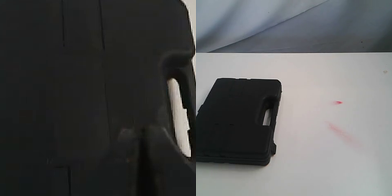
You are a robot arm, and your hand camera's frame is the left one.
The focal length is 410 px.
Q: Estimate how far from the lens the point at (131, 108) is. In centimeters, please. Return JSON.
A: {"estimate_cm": 37.1}
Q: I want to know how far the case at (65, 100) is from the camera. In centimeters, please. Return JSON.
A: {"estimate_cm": 35.0}
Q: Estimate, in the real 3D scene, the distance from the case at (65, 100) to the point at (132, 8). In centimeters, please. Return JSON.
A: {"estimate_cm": 13.3}
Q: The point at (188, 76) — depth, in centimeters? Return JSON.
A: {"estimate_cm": 40.1}
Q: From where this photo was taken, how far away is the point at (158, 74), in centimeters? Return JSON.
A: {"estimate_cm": 39.3}
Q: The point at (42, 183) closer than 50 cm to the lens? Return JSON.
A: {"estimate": true}
